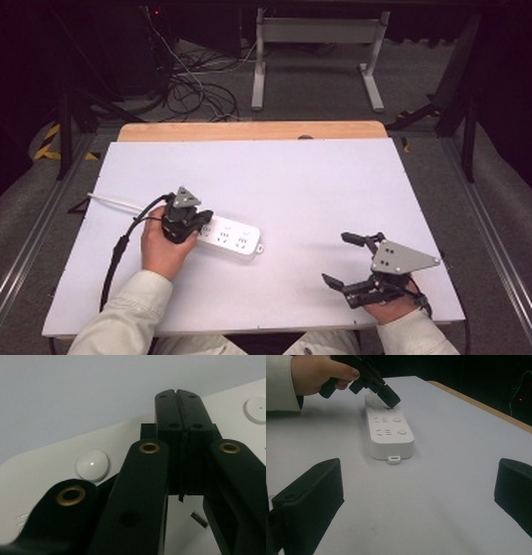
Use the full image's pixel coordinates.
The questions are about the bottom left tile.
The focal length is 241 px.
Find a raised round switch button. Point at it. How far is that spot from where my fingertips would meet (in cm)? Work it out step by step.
Where the fingertips would meet: at (169, 412), depth ≈ 10.8 cm
Raised round switch button: at (93, 462), depth ≈ 10.7 cm
Ahead = object depth - fingertip depth = 10.7 - 10.8 = -0.1 cm
Right of the fingertips ≈ -3.4 cm
Down from the fingertips ≈ 2.3 cm
Straight-line distance = √(ahead² + right² + down²) = √((-0.1)² + (-3.4)² + 2.3²) = 4.1 cm
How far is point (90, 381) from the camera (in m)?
0.166
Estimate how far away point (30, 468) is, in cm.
10.6
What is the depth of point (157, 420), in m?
0.087
